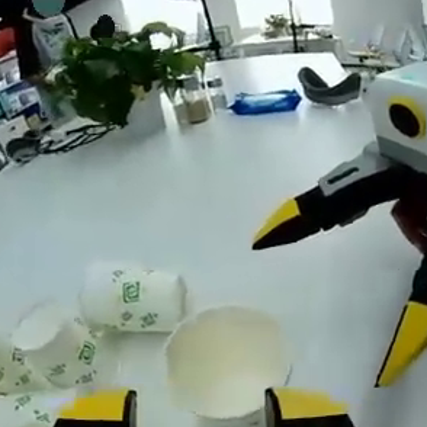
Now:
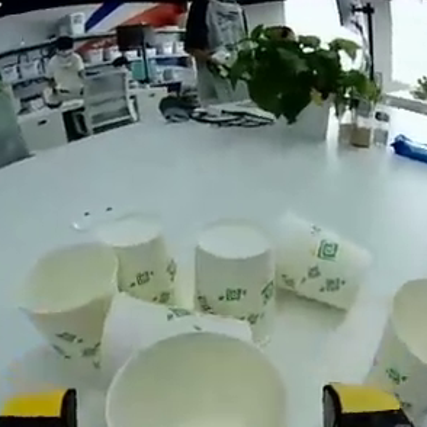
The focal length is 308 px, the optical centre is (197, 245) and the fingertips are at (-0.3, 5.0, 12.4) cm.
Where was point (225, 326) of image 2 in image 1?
[59, 398]
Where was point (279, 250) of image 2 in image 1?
[89, 309]
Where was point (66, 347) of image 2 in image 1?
out of view
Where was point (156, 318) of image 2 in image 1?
[9, 412]
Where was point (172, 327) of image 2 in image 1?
[19, 417]
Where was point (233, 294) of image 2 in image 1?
[57, 369]
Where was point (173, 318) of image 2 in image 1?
[19, 408]
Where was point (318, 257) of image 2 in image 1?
[125, 302]
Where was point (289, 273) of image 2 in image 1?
[109, 322]
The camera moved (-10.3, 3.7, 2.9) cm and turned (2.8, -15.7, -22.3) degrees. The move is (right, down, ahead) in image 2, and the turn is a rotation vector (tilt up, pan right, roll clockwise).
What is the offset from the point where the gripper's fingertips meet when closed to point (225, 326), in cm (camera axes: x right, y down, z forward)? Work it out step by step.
In image 1: (59, 398)
Lens distortion: too large to triangulate
Depth by eye ≈ 17.9 cm
Right of the camera = (x - centre x) · depth / focal length = (225 - 197) · 17.9 / 308 = 1.6 cm
Down from the camera = (y - centre y) · depth / focal length = (326 - 245) · 17.9 / 308 = 4.7 cm
Offset = (right, down, depth) - fingertips = (1.6, 4.7, 17.9) - (-0.3, 5.0, 12.4) = (1.9, -0.3, 5.5) cm
Would closing now pinch that exact spot? no
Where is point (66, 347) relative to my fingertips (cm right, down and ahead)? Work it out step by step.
In image 1: out of view, so can't triangulate
Depth by eye ≈ 17.8 cm
Right of the camera ≈ -8.5 cm
Down from the camera ≈ 6.6 cm
Offset = (right, down, depth) - fingertips = (-8.5, 6.6, 17.8) - (-0.3, 5.0, 12.4) = (-8.2, 1.6, 5.4) cm
Would closing now pinch that exact spot? no
